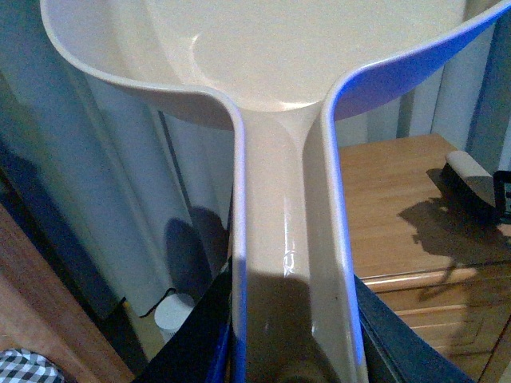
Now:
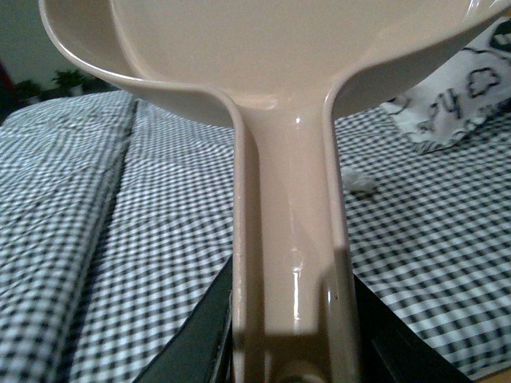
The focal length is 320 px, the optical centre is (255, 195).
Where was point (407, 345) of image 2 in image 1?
on the gripper
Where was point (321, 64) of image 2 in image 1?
[342, 55]
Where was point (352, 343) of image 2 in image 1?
on the gripper
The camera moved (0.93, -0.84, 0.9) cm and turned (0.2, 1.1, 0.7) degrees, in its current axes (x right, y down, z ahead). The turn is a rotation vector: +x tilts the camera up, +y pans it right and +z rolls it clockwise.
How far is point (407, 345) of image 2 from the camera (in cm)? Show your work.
Same point in image 1: it moves with the camera, so can't triangulate
Depth ≈ 6.5 cm
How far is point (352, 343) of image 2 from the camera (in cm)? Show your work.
Same point in image 1: it moves with the camera, so can't triangulate
Depth ≈ 6.8 cm
